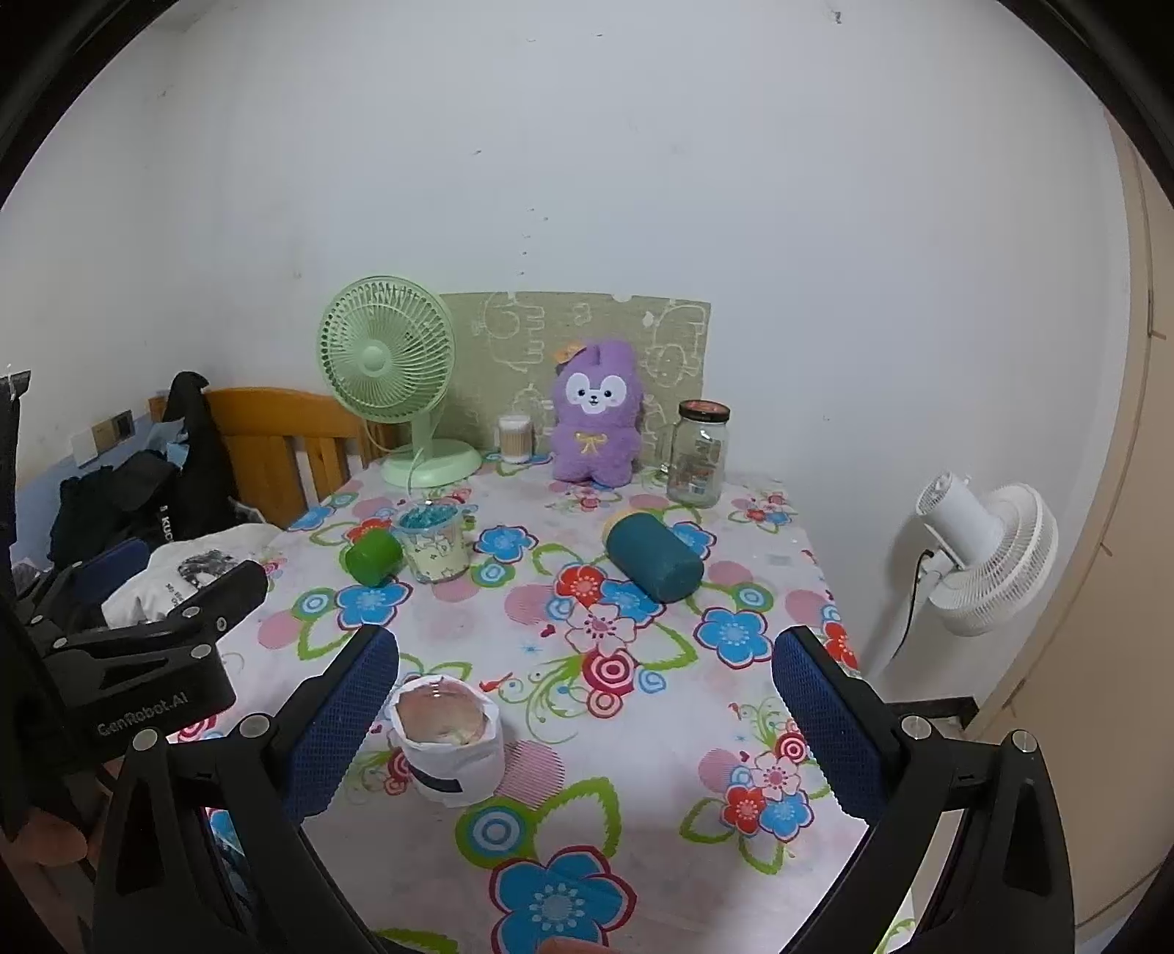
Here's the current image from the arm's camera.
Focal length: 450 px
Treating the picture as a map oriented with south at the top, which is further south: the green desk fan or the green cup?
The green desk fan.
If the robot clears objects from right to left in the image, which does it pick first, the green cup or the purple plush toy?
The purple plush toy.
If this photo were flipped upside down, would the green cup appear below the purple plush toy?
No.
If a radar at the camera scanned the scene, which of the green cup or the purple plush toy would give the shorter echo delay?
The green cup.
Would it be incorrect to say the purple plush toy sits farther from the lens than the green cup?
No.
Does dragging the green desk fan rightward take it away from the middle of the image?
No.
